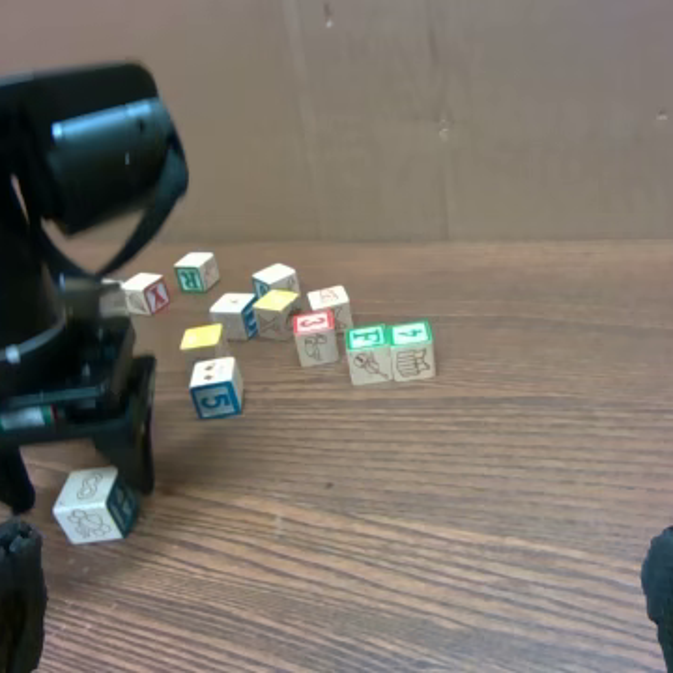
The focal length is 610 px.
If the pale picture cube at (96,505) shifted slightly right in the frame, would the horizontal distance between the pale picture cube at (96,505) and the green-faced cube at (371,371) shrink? yes
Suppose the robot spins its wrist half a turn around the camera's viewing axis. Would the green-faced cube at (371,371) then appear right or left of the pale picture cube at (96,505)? left
